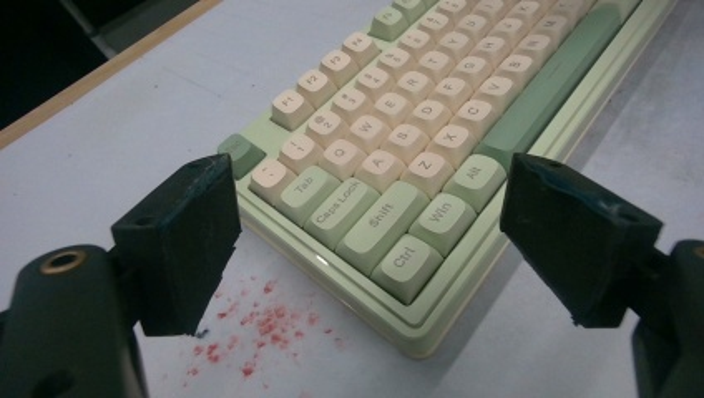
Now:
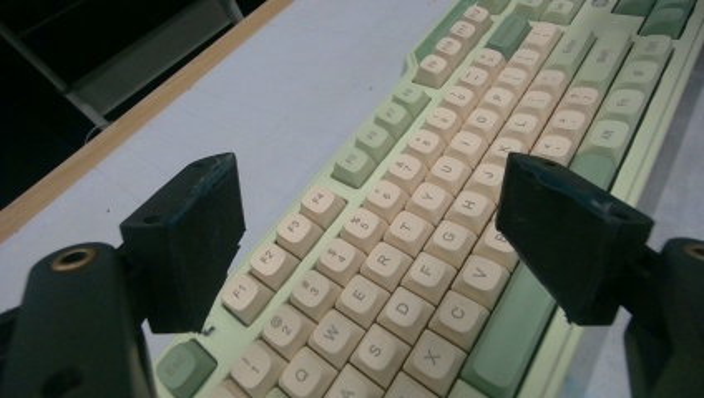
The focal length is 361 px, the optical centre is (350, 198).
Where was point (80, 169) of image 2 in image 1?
[125, 63]
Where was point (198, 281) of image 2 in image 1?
on the gripper
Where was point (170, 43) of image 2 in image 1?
out of view
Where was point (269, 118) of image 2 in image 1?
[307, 16]
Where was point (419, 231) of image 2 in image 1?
[444, 63]
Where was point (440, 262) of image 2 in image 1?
[461, 81]
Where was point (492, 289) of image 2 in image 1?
[503, 95]
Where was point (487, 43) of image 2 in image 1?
out of view
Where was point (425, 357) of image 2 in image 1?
[444, 137]
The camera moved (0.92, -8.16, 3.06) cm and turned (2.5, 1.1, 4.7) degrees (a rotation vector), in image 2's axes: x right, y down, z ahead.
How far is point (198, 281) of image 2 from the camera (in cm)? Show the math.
Match in image 1: it moves with the camera, so can't triangulate
Depth: about 8.0 cm
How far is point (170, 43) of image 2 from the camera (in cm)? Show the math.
Match in image 1: out of view, so can't triangulate
Depth: about 151.1 cm
